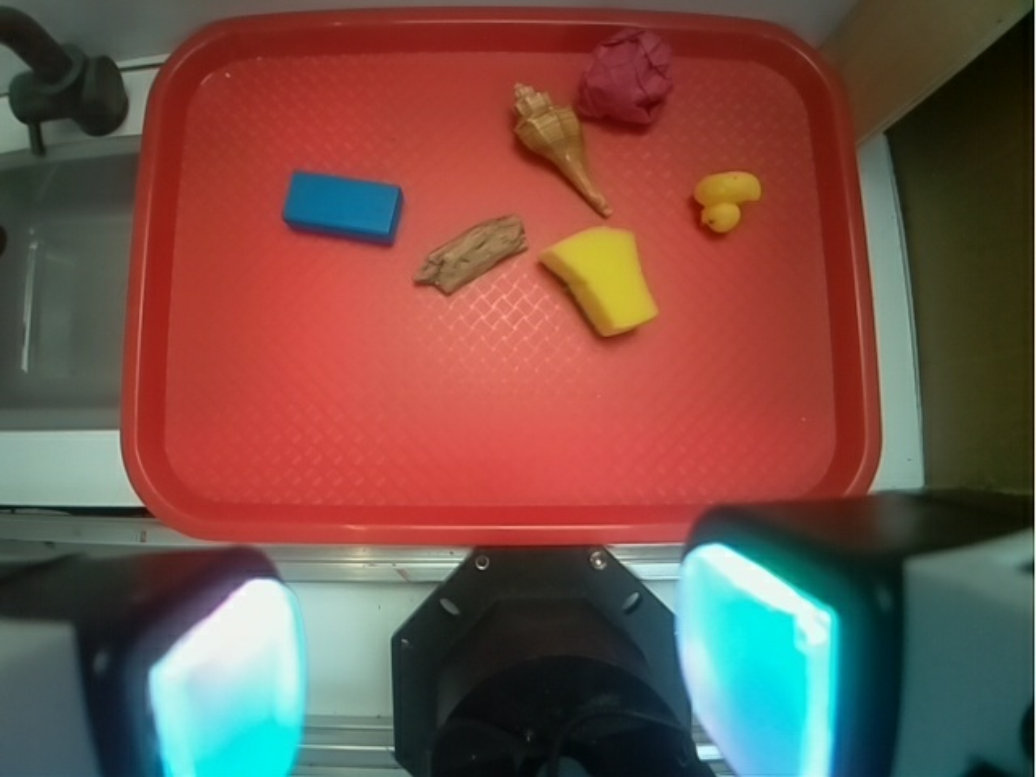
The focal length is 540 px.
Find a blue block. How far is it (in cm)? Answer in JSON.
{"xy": [340, 208], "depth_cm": 28.5}
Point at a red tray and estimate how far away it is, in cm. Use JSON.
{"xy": [488, 470], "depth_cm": 28.7}
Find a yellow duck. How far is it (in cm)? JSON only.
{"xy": [726, 198], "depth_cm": 27.9}
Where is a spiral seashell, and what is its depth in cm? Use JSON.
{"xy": [557, 144], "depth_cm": 28.5}
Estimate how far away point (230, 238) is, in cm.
29.7
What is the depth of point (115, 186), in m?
0.304
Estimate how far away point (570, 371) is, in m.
0.291
